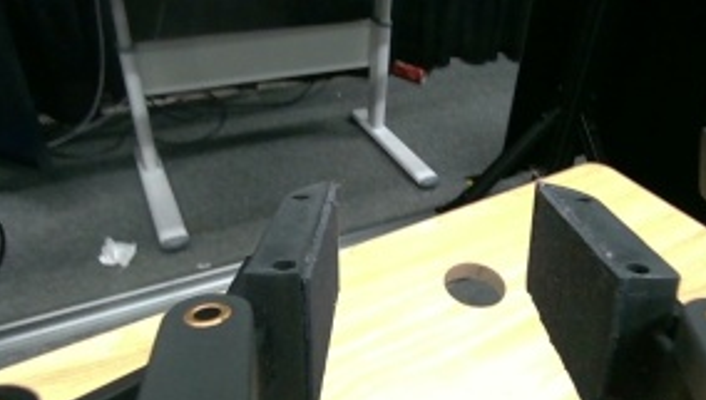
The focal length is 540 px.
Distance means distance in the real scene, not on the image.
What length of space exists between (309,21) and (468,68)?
81.1 cm

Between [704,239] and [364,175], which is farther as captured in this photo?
[364,175]

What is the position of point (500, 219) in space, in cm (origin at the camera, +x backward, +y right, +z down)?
(-49.9, 13.9, 1.9)

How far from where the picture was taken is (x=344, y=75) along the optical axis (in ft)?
7.374

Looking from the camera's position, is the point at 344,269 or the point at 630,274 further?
the point at 344,269

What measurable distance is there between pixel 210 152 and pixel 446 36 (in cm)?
119.6

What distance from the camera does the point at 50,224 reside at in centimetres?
144.3

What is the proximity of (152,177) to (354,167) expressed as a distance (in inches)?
23.26

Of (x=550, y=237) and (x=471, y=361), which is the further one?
(x=471, y=361)

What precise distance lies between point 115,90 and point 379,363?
1.720 metres

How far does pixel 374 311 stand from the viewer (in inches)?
15.98

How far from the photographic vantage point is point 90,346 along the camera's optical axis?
374 millimetres

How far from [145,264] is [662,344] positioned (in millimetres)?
1381

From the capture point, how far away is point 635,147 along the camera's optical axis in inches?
54.83

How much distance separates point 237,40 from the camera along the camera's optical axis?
1.569 metres

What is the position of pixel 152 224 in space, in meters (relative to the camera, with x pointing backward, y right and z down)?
(-1.454, -0.525, 0.066)

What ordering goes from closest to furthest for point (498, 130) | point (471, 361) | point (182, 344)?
point (182, 344) < point (471, 361) < point (498, 130)

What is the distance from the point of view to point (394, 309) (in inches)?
16.06

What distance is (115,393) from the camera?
0.066m

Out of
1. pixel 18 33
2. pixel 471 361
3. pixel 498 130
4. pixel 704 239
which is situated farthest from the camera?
pixel 498 130

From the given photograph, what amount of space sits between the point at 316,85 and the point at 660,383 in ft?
7.089

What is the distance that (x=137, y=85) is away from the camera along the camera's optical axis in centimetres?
145.2

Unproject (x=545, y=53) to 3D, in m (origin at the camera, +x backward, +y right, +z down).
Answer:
(-1.394, 0.510, -0.387)
